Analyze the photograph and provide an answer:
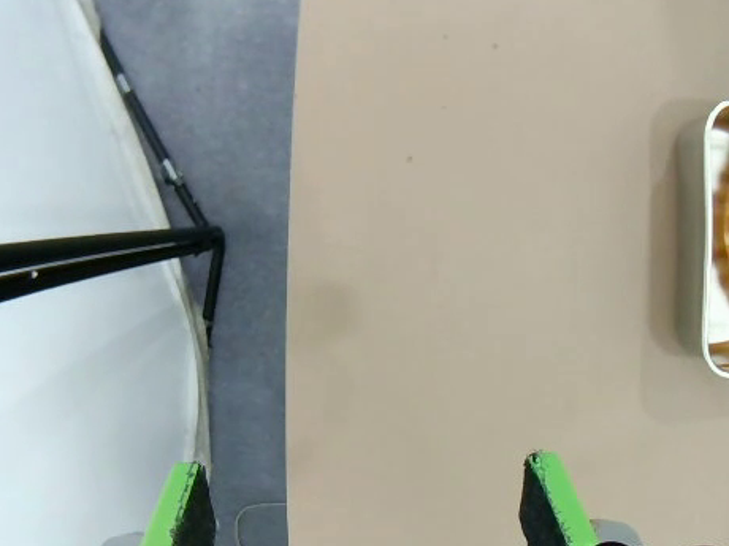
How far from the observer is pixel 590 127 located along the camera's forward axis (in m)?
0.362

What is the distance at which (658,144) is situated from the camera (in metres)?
0.362

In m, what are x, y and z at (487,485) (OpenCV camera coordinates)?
(0.089, 0.155, 0.395)

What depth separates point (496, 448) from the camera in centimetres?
39.1

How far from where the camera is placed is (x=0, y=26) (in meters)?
0.787

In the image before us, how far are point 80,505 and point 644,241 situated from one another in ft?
2.624

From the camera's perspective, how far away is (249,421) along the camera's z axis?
4.213 ft

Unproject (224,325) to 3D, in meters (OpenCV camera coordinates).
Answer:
(-0.314, 0.114, 1.255)

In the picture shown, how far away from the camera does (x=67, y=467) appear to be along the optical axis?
2.364 ft

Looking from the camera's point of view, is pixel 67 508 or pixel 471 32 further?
pixel 67 508

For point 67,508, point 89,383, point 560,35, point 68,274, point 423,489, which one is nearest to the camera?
point 560,35

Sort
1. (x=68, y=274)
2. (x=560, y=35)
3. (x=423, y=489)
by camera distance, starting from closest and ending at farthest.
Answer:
(x=560, y=35), (x=423, y=489), (x=68, y=274)

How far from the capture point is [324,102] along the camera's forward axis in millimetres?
362

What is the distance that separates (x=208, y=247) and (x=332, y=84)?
77.2 centimetres

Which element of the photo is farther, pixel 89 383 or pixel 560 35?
pixel 89 383

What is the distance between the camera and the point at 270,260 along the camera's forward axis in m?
1.230

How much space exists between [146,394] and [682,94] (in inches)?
38.37

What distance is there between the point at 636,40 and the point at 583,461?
1.022 feet

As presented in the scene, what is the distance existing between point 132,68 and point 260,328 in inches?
25.88

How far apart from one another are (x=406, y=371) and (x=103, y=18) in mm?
1190

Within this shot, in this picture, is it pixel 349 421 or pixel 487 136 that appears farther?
pixel 349 421

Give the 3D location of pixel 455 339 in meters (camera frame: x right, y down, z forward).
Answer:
(0.061, 0.044, 0.381)

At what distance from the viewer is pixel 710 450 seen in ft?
1.281
